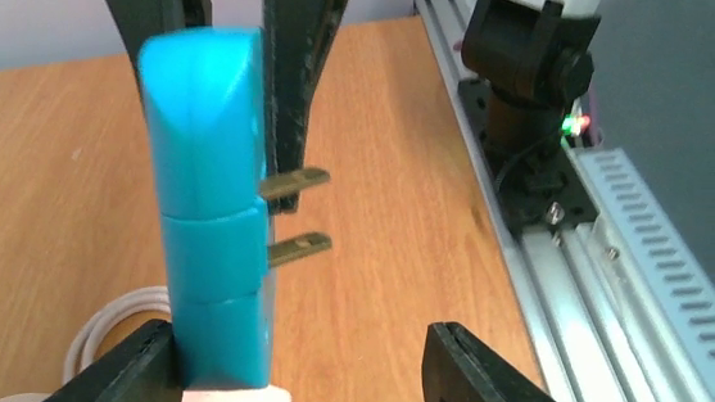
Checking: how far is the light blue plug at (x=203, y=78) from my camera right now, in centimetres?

7.0

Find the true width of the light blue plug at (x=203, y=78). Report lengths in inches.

0.6

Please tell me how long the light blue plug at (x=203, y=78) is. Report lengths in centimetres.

6.0

